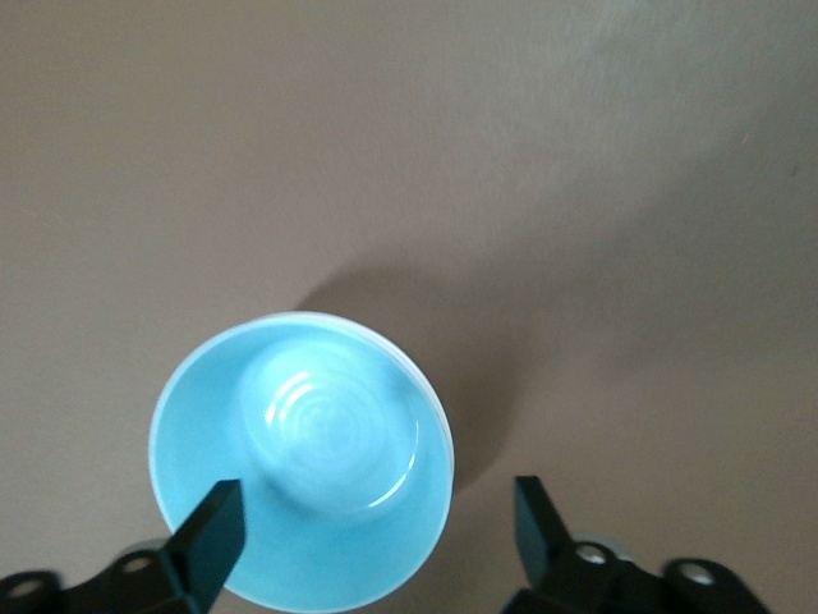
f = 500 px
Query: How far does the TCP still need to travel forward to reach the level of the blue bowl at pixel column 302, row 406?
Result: Approximately 60 millimeters
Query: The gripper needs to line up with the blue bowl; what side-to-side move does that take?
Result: Left: 38 millimeters
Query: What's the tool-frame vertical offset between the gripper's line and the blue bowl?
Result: Up: 9 millimeters
